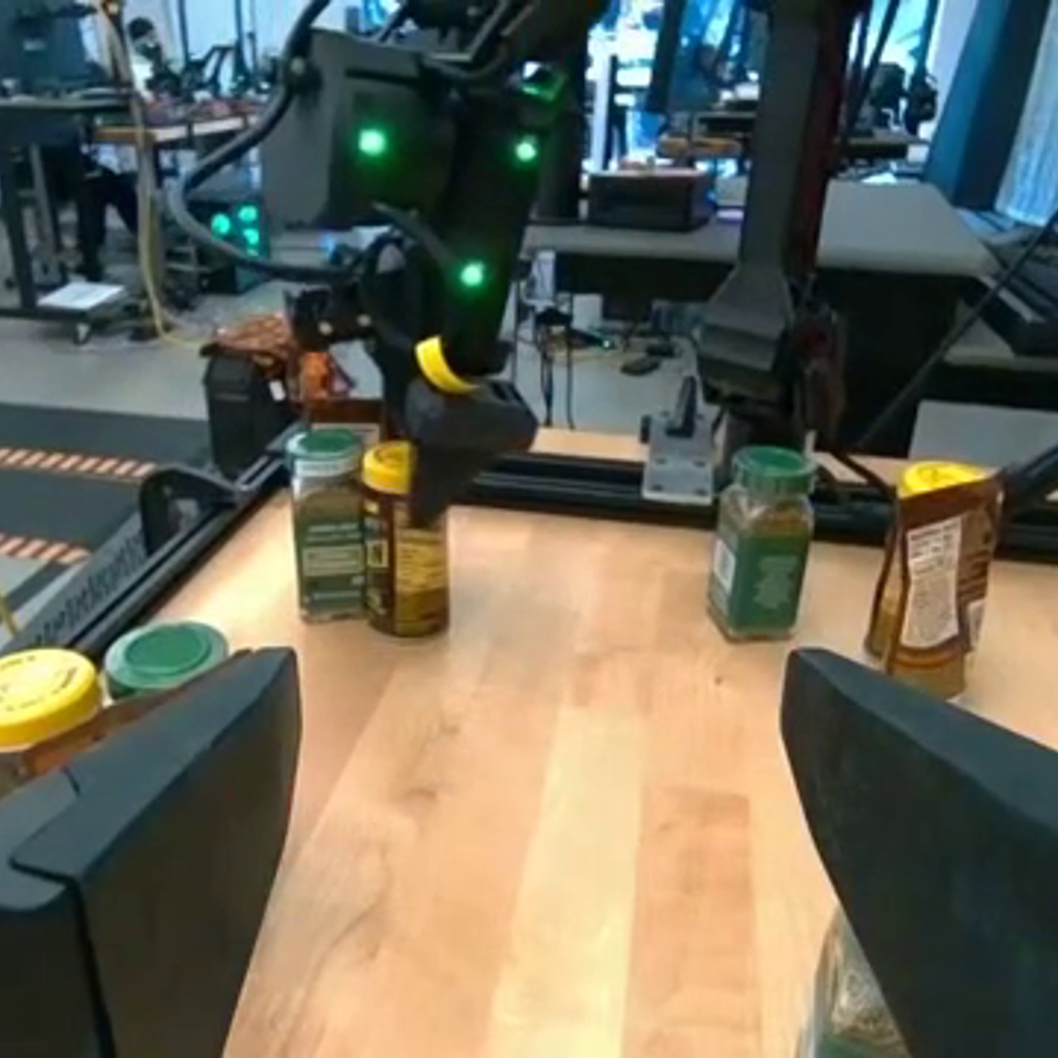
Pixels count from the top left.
If the image's left-right axis were reversed, which side of the separate green-lidded jar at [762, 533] would the yellow lid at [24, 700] be on: left or right?
[A] right [B] left
A

A helper must lay a rope straight from the camera to one object. Which requires the longest rope, the separate green-lidded jar or the yellow lid?
[A] the separate green-lidded jar [B] the yellow lid
A

Suppose the image is a map with north at the top. Is the separate green-lidded jar north of the yellow lid?
[A] no [B] yes
B

Which direction, right or left as seen in the image, should the yellow lid be nudged to get it closer to the separate green-lidded jar?
[A] right [B] left
A

